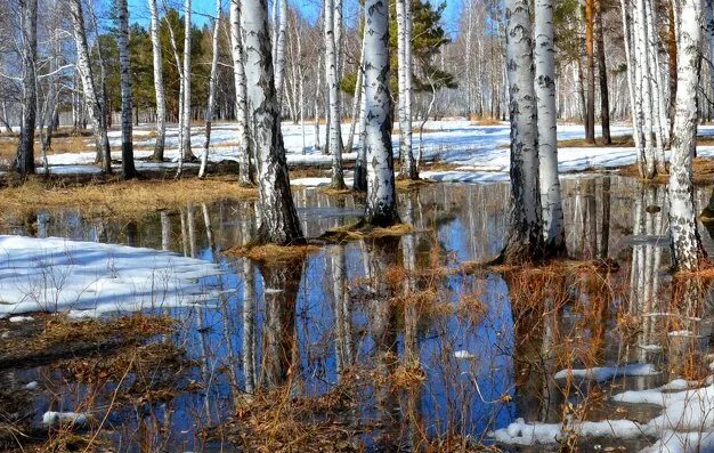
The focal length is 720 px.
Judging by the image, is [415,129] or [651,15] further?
[415,129]

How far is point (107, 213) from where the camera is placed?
49.0 ft

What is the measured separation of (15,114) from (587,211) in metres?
67.6

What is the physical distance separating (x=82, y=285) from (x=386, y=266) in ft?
10.6

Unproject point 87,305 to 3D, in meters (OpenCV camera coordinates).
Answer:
(-2.49, 0.71, 7.46)

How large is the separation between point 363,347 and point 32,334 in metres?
2.77

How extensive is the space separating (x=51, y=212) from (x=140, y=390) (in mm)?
11181

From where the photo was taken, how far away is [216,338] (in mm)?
6170

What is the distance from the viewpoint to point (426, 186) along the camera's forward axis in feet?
65.3

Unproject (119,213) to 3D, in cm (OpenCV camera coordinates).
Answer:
(-452, -30, 1508)

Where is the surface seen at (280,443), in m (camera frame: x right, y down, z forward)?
(-0.36, 1.08, 3.89)

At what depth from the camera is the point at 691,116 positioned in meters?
7.19

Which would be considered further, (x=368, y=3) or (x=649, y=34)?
(x=649, y=34)

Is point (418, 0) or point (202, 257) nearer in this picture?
point (202, 257)

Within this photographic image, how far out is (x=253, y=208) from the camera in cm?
1613

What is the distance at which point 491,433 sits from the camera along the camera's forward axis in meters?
3.88

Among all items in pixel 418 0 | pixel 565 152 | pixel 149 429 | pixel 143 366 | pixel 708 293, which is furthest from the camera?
pixel 418 0

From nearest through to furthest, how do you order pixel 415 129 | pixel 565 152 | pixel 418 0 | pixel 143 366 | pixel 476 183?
pixel 143 366 < pixel 476 183 < pixel 565 152 < pixel 418 0 < pixel 415 129

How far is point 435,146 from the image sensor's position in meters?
32.8

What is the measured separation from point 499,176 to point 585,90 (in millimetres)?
10162

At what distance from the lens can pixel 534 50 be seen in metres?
7.94

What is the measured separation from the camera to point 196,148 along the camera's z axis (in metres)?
36.9

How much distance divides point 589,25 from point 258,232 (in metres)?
18.6
